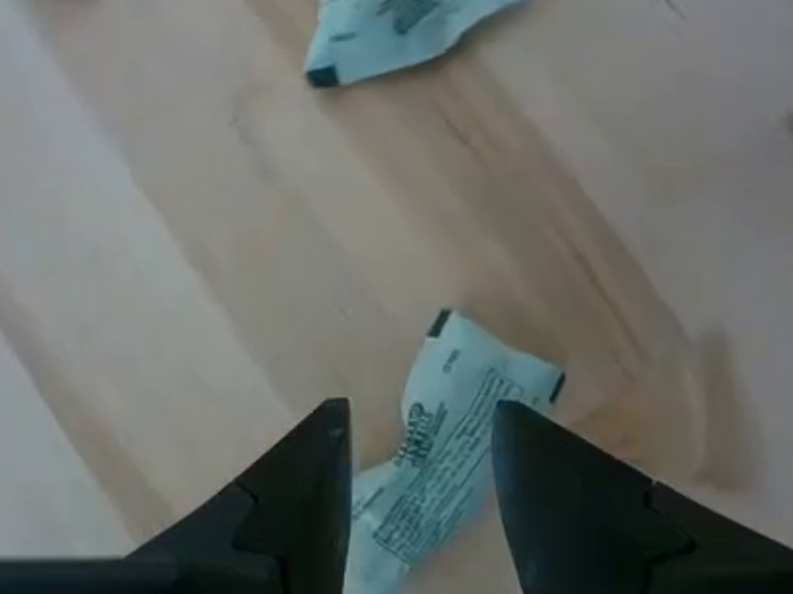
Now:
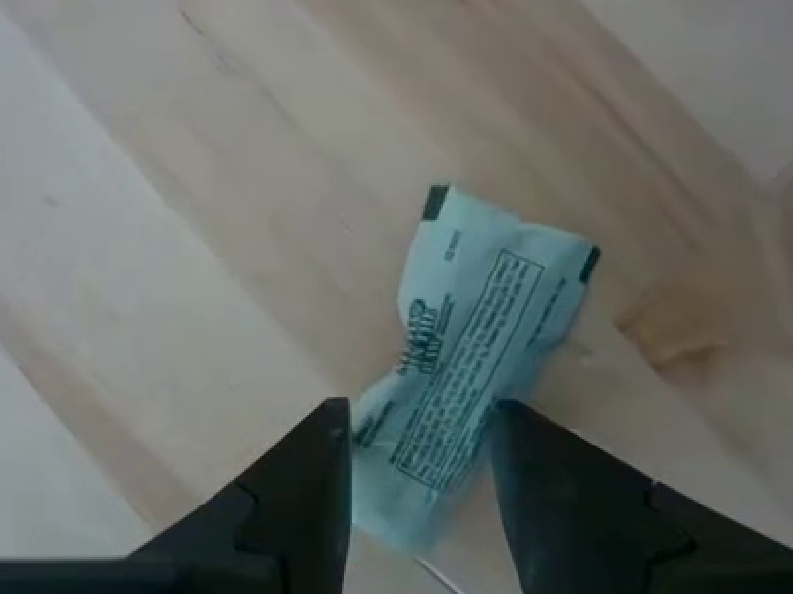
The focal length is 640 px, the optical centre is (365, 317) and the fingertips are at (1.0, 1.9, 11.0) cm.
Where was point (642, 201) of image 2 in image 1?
[600, 340]
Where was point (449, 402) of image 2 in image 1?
[431, 492]
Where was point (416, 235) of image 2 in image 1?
[421, 348]
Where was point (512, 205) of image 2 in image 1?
[501, 333]
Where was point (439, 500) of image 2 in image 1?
[409, 571]
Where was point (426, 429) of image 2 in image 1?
[408, 512]
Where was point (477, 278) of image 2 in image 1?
[468, 391]
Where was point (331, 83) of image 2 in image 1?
[357, 203]
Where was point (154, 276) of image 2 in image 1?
[179, 345]
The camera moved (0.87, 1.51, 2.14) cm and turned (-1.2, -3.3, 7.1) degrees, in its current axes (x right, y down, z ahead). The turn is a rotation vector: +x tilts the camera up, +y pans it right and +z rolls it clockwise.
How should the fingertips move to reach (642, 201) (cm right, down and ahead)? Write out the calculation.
In image 1: (600, 340)
Lens distortion: small
Without the rotation = (600, 340) rotated by (1.2, 3.3, -7.1) degrees = (643, 295)
Parallax in y = 295 - 201 = 94 px
Pixels from centre = 295 - 317 = -22 px
Depth = (focal length * move down - pixels from centre * move ahead) / parallax = (640 * 1.51 - (-22) * 2.14) / 94 = (966.4 - (-47.08)) / 94 = 1013.48 / 94 = 10.8 cm
Right of the camera = (x - centre x) * depth / focal length = (642 - 365) * 10.8 / 640 = 4.7 cm
Down from the camera = (y - centre y) * depth / focal length = (201 - 317) * 10.8 / 640 = -2.0 cm
From the fingertips = (right, down, depth) - fingertips = (4.7, -2.0, 10.8) - (1.0, 1.9, 11.0) = (3.7, -3.9, -0.2) cm
Between the fingers? no
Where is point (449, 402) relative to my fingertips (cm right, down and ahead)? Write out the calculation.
In image 1: (431, 492)
Lens distortion: small
Without the rotation = (431, 492) rotated by (1.2, 3.3, -7.1) degrees = (488, 467)
Parallax in y = 467 - 402 = 65 px
Pixels from centre = 467 - 317 = 150 px
Depth = (focal length * move down - pixels from centre * move ahead) / parallax = (640 * 1.51 - 150 * 2.14) / 65 = (966.4 - 321) / 65 = 645.4 / 65 = 9.9 cm
Right of the camera = (x - centre x) * depth / focal length = (449 - 365) * 9.9 / 640 = 1.3 cm
Down from the camera = (y - centre y) * depth / focal length = (402 - 317) * 9.9 / 640 = 1.3 cm
From the fingertips = (right, down, depth) - fingertips = (1.3, 1.3, 9.9) - (1.0, 1.9, 11.0) = (0.3, -0.6, -1.1) cm
Between the fingers? yes
